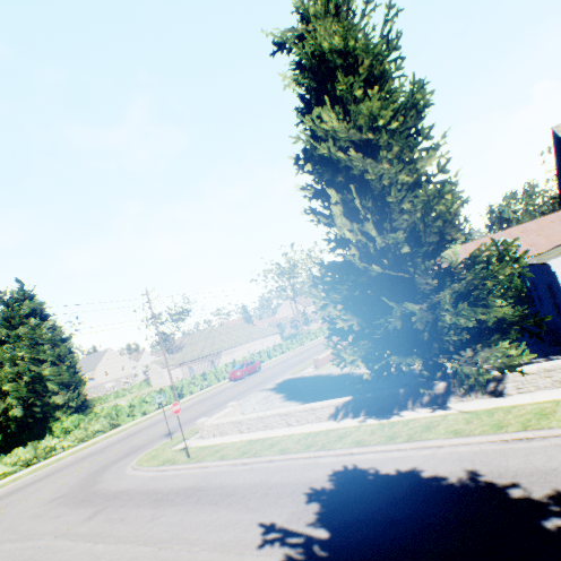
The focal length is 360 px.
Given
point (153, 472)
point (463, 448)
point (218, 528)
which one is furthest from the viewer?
point (153, 472)

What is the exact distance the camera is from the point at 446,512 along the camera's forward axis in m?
6.46

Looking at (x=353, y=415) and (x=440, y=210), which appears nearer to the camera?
(x=440, y=210)

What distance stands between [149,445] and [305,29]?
817 inches

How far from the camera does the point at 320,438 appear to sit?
39.4 feet

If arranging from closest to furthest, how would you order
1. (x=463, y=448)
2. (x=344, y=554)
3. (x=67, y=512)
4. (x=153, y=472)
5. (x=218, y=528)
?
1. (x=344, y=554)
2. (x=218, y=528)
3. (x=463, y=448)
4. (x=67, y=512)
5. (x=153, y=472)

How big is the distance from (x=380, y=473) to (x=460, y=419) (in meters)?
3.24

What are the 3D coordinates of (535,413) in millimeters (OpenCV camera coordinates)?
(6347, 3376, 9398)

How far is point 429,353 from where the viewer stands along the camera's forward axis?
11.4 metres

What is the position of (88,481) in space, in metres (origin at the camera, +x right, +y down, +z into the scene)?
(-8.72, 9.12, 15.19)

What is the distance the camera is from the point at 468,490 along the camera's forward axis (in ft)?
22.9

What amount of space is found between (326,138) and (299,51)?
3477mm

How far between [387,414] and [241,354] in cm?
5211

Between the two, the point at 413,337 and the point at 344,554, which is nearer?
the point at 344,554

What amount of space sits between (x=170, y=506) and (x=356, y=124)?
44.1ft

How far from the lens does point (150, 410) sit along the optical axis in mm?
32281

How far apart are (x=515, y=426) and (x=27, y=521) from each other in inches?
634

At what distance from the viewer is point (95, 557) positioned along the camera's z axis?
8165 millimetres

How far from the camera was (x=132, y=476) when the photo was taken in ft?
45.8

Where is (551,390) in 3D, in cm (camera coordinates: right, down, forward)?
(757, 316, 1063)

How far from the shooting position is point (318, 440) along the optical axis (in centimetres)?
1185

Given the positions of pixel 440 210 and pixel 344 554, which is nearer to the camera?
pixel 344 554

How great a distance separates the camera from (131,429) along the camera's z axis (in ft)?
87.1
